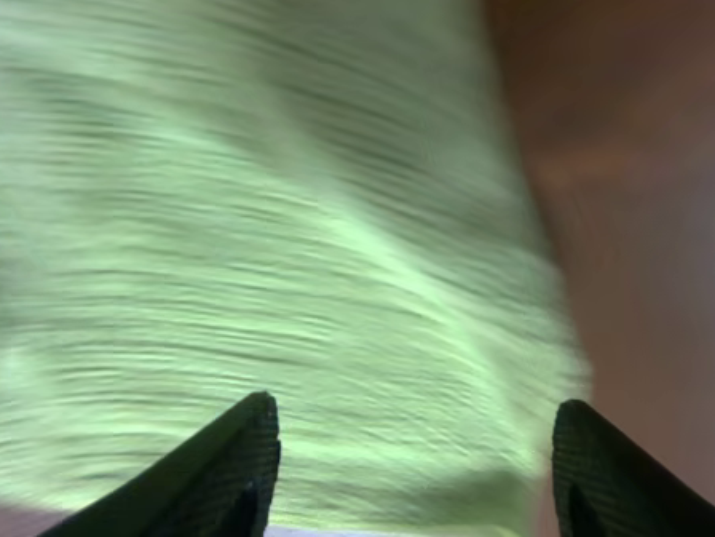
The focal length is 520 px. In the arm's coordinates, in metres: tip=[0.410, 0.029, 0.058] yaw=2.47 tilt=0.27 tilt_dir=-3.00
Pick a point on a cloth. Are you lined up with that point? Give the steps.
Cloth: pixel (222, 219)
Where the gripper would land: (373, 308)
Error right in the image ~ -0.042 m
Error up in the image ~ 0.029 m
Image right, in the arm's axes = (cos(yaw), sin(yaw)) = (cos(2.47), sin(2.47)) = (-0.783, 0.622)
Image up, in the arm's axes = (-sin(yaw), cos(yaw)) = (-0.622, -0.783)
Move = error right * image right + error up * image up = -0.042 * (-0.783, 0.622) + 0.029 * (-0.622, -0.783) = (0.015, -0.049) m
Target = tip + move = (0.410, 0.029) + (0.015, -0.049) = (0.425, -0.020) m
Distance to move = sqrt(0.015**2 + (-0.049)**2) = 0.051 m
Lined up (within 0.02 m)? 0.051 >= 0.02, so no
